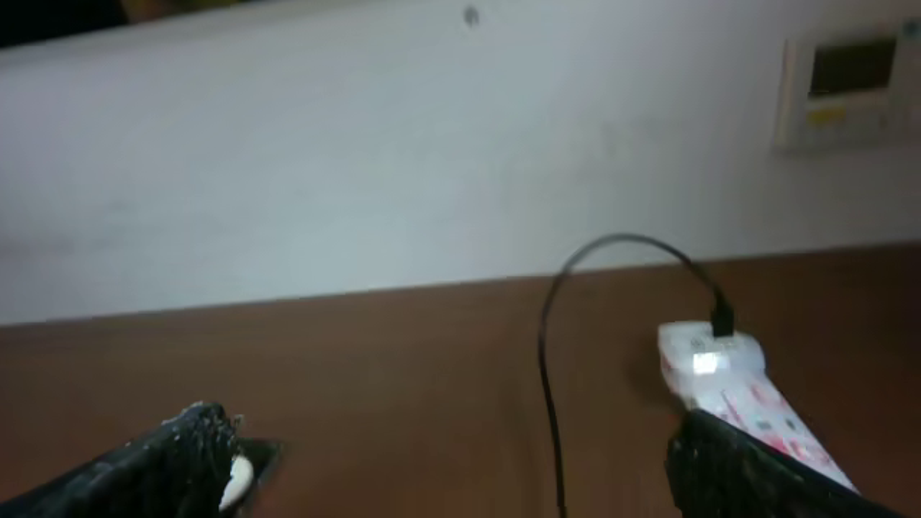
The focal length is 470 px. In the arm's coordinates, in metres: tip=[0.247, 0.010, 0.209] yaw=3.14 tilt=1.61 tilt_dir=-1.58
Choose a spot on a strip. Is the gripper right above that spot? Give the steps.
Strip: pixel (750, 397)
Spot straight below the gripper: below the picture
Offset right in the picture ≈ 0.193 m
Offset up in the picture ≈ 0.209 m
Picture right, in the arm's axes = (cos(yaw), sin(yaw)) = (cos(3.14), sin(3.14)) = (-1.000, 0.002)
Picture up, in the arm's axes = (-sin(yaw), cos(yaw)) = (-0.002, -1.000)
Move = offset right · picture right + offset up · picture up = 0.193 · (-1.000, 0.002) + 0.209 · (-0.002, -1.000) = (-0.193, -0.209) m
New position = tip + move = (0.247, 0.010) + (-0.193, -0.209) = (0.054, -0.199) m
Length of the move = √((-0.193)² + (-0.209)²) = 0.284 m
Lined up (within 0.02 m)? 0.284 ≥ 0.02, so no
